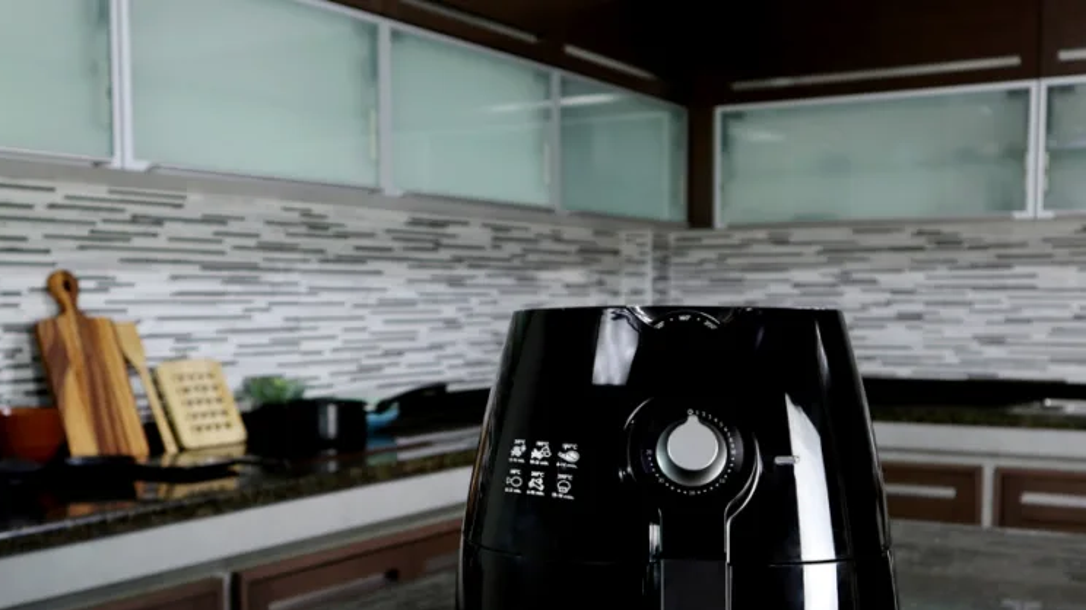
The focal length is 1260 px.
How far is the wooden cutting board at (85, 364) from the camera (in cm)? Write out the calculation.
Endpoints: (55, 270), (113, 456)
Physical size ≈ 41.3 cm
Size in pixels = √((113 − 55)² + (456 − 270)²) = 195 px
Distance from the camera = focal length × physical size ÷ size in pixels = 1260 × 41.3 ÷ 195 = 266.9 cm
